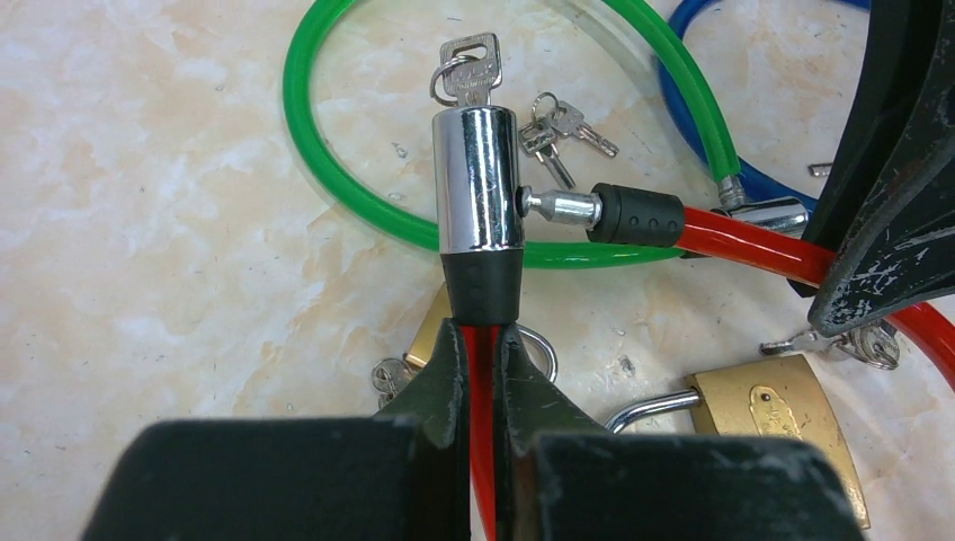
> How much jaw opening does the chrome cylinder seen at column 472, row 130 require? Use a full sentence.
The span of the chrome cylinder seen at column 472, row 130 from edge to edge is 2.3 cm.
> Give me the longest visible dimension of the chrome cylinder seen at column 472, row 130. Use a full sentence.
Judging from the image, the chrome cylinder seen at column 472, row 130 is about 3.9 cm long.
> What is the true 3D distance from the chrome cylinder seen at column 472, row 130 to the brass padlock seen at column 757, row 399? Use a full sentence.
As the crow flies, the chrome cylinder seen at column 472, row 130 to the brass padlock seen at column 757, row 399 is 15.4 cm.
